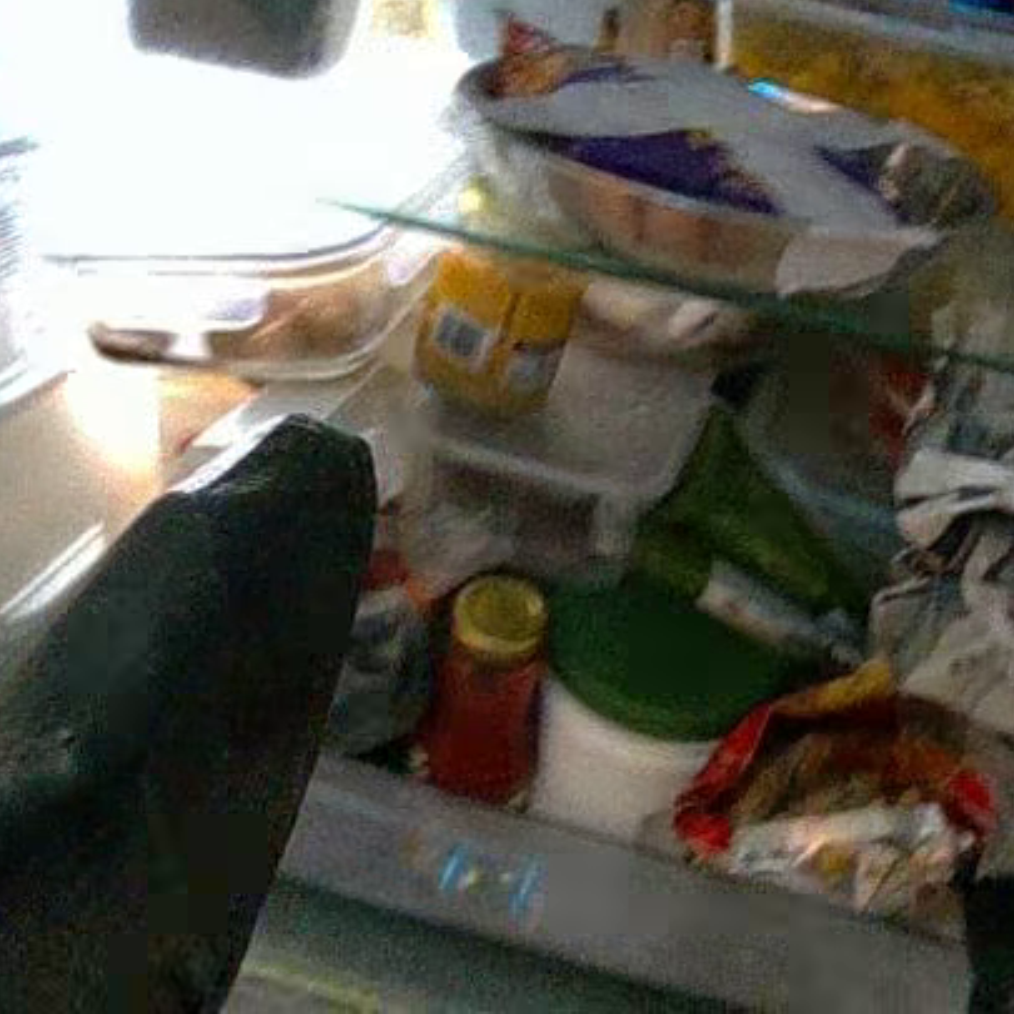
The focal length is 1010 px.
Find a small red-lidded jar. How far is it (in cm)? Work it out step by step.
Location: (481, 687)
Edges: (436, 675), (541, 698)
Size in the image = √((541 - 436)² + (698 - 675)²) = 107 px
Physical size ≈ 4.3 cm
Distance = focal length · physical size / size in the image = 1010 · 4.3 / 107 = 40.6 cm
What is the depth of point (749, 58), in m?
0.365
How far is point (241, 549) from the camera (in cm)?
7.1
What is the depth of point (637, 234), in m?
0.263
